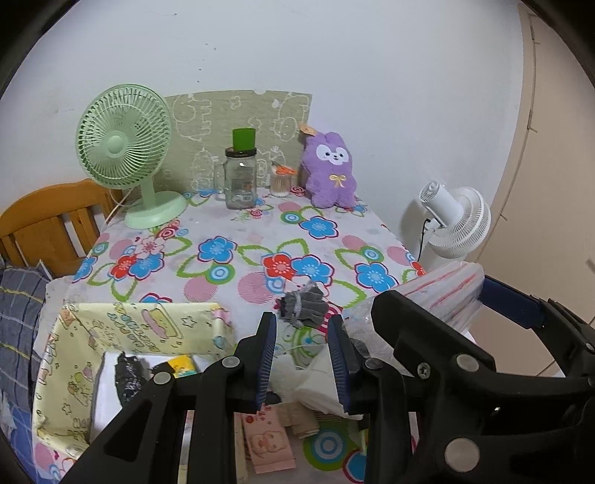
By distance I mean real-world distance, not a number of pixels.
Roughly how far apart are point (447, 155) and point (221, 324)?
97.7cm

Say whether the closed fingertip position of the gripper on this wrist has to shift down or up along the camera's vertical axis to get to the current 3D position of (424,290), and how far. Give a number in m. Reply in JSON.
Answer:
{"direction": "up", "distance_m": 0.021}

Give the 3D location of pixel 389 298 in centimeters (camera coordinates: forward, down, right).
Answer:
(8.1, 1.4, 3.4)

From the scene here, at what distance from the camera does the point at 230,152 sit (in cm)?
44.3

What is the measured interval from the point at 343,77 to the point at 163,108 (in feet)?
1.58

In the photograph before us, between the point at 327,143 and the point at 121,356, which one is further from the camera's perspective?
the point at 327,143

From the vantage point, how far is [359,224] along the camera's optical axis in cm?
52.7

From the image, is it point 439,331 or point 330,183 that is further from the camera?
point 330,183

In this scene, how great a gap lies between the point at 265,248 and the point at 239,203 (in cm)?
16.5

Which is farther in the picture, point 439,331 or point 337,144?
point 337,144

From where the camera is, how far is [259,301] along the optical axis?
323 millimetres

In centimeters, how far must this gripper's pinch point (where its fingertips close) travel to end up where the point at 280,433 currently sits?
14.6

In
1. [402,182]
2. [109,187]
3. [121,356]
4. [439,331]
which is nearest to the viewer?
[439,331]

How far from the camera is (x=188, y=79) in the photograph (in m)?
0.39

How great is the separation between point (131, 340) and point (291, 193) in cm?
54.4

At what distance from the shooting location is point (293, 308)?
0.913 feet

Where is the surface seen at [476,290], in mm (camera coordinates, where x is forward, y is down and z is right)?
(110, 19, 110)

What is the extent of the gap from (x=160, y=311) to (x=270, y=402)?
14.4 centimetres

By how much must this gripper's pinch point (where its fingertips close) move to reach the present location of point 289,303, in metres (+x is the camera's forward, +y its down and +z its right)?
(0.150, 0.019, -0.013)

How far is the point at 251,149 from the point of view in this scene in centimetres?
45.7

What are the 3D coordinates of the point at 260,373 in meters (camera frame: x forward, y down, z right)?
(0.075, 0.041, -0.014)

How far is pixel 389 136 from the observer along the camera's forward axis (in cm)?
63.1

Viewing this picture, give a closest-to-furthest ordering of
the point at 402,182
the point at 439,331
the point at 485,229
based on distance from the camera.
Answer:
1. the point at 439,331
2. the point at 485,229
3. the point at 402,182

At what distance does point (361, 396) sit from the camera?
63 millimetres

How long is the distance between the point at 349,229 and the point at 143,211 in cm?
49.4

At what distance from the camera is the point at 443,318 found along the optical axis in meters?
0.09

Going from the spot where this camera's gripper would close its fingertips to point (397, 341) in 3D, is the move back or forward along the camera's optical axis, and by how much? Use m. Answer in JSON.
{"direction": "back", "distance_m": 0.063}
